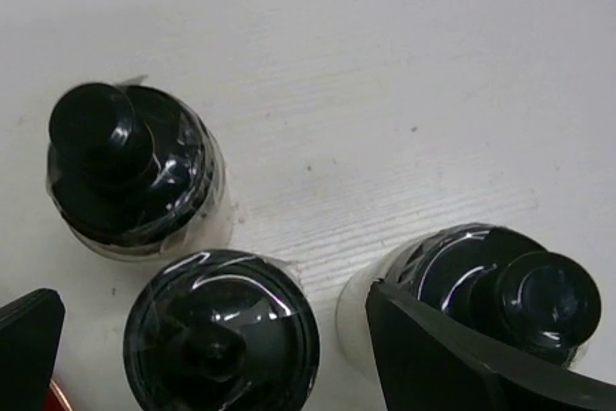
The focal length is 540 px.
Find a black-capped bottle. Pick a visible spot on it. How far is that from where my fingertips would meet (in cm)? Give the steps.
Where the fingertips would meet: at (212, 299), depth ≈ 14.9 cm
Black-capped bottle: at (138, 190), depth ≈ 17.2 cm
Ahead = object depth - fingertip depth = 17.2 - 14.9 = 2.3 cm
Right of the fingertips ≈ -2.4 cm
Down from the fingertips ≈ -3.2 cm
Total distance = √(ahead² + right² + down²) = √(2.3² + (-2.4)² + (-3.2)²) = 4.6 cm
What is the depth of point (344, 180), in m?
0.286
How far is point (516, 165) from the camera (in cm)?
28.4
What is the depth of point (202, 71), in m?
0.302
